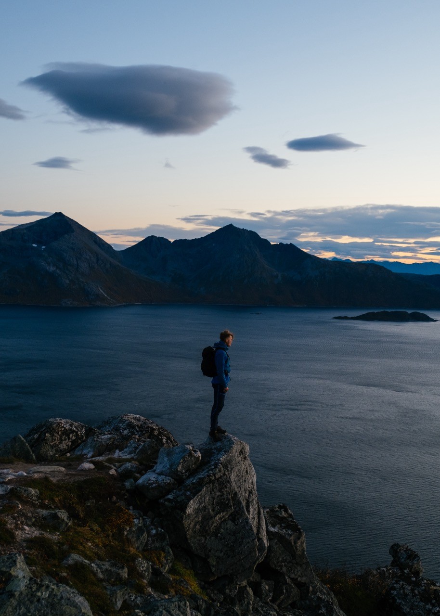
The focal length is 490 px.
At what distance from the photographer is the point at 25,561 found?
11.6m

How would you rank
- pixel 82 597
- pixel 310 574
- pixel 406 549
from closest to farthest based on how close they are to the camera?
pixel 82 597, pixel 310 574, pixel 406 549

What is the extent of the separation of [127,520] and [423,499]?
96.4 feet

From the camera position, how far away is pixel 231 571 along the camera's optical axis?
16.6 metres

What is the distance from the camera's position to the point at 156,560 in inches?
594

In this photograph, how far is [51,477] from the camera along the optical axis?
17188 mm

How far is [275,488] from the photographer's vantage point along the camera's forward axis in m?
37.2

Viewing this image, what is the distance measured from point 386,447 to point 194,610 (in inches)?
1611

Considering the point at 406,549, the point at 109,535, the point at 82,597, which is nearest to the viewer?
the point at 82,597

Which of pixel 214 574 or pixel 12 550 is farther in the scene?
pixel 214 574

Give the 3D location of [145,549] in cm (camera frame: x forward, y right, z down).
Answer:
(1544, -237, 770)

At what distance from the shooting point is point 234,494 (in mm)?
17516

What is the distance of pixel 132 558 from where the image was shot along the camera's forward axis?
14.3 m

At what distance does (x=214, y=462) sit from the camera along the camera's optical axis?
698 inches

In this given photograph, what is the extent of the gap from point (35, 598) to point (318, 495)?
30.1 meters

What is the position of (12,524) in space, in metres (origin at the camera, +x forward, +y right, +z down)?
(13.18, -5.64, 5.88)

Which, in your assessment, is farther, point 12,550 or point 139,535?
point 139,535

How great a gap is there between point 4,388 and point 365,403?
52.8 meters

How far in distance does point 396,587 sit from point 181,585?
37.7 ft

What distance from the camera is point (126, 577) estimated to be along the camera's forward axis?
13.3m

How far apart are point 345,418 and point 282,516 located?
1703 inches

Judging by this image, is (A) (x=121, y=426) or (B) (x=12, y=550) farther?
(A) (x=121, y=426)

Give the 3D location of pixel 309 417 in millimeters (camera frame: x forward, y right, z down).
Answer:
(60750, 11183, 13775)
